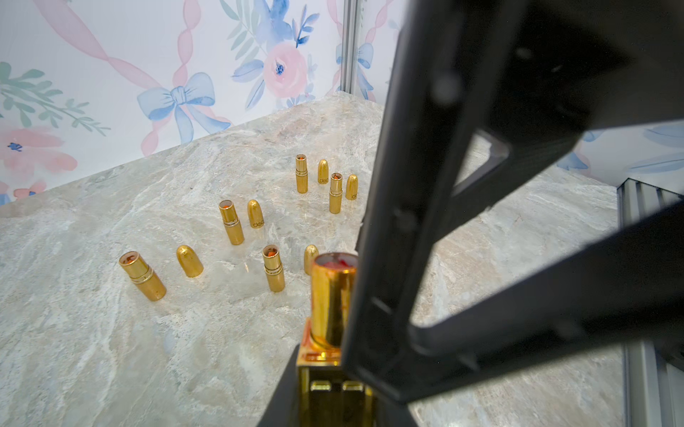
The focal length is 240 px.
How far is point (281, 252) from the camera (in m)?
0.318
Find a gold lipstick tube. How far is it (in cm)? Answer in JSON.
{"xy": [300, 171], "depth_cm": 38.3}
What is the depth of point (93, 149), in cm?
41.6
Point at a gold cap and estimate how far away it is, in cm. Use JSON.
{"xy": [186, 255], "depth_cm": 26.7}
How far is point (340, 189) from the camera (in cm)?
34.9
